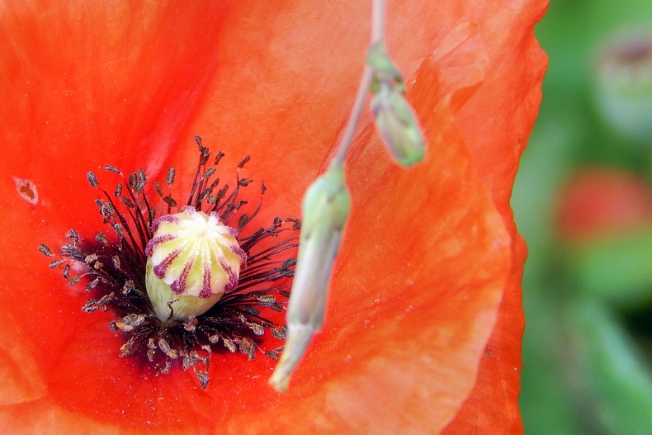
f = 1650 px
The white-green seed capsule seen at (313, 266) and the dark stamen cluster differ in depth, and the closer of them is the white-green seed capsule.
From the viewpoint of this photo, pixel (127, 310) is 142 millimetres away.
By my estimate, pixel (252, 77) is 135 millimetres from the camera.
Measured point to point, pixel (127, 310) and the dark stamen cluster seen at (128, 268) are 4 millimetres apart.
The distance from the white-green seed capsule seen at (313, 266) to pixel (489, 0) is 34 millimetres.
